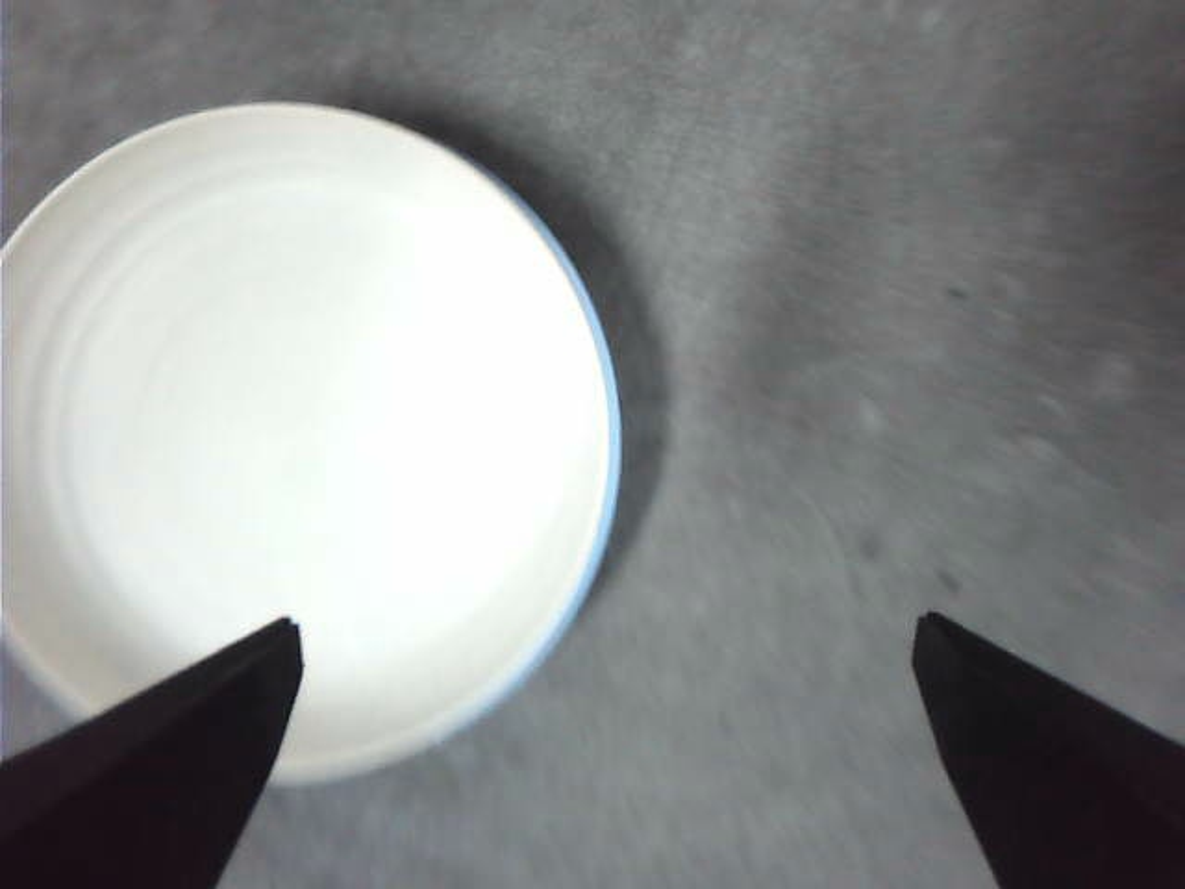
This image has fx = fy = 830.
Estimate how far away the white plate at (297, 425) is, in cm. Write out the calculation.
Actual span ≈ 19.8 cm
Edge pixels: (311, 106), (311, 780)
Span in pixels = 780 - 106 = 674 px
Depth = focal length · actual span / span in pixels = 830 · 19.8 / 674 = 24.4 cm
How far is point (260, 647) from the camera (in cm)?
11.2
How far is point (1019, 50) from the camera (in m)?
0.245
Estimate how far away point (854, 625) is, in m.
0.254
